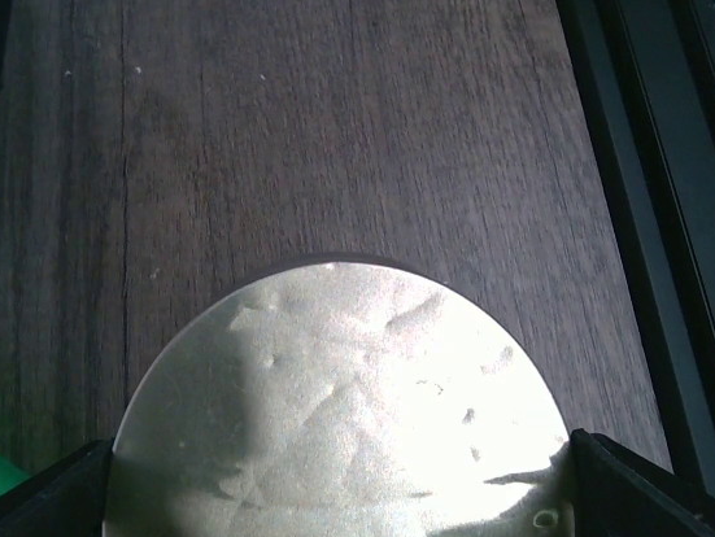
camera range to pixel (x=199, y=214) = 18.4 centimetres
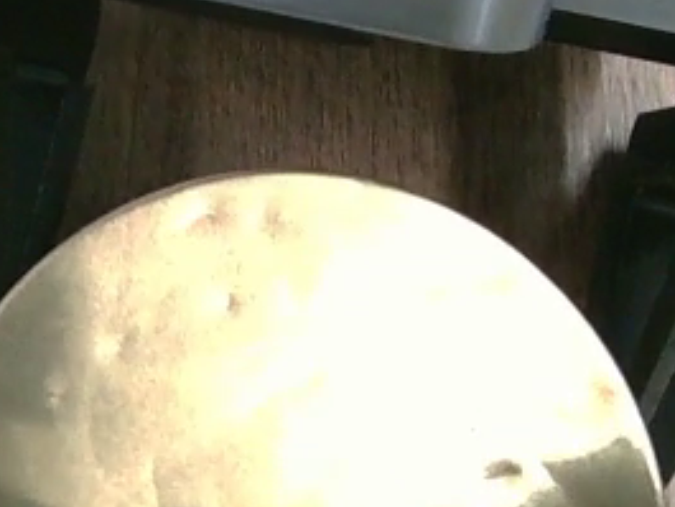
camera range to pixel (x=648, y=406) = 13.5 centimetres
